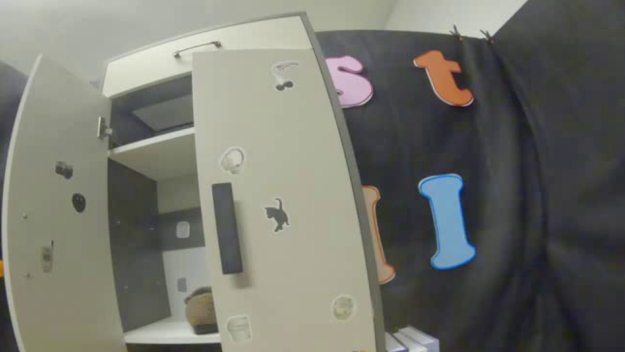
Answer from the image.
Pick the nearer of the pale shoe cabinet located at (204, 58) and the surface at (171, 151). the pale shoe cabinet located at (204, 58)
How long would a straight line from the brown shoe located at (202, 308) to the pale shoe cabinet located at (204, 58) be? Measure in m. 0.501 m
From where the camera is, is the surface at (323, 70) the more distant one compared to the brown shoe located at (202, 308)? yes
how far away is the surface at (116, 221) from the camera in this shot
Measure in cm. 57.0 cm
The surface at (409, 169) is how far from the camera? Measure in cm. 90.0 cm
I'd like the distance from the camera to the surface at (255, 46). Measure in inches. 26.1 in
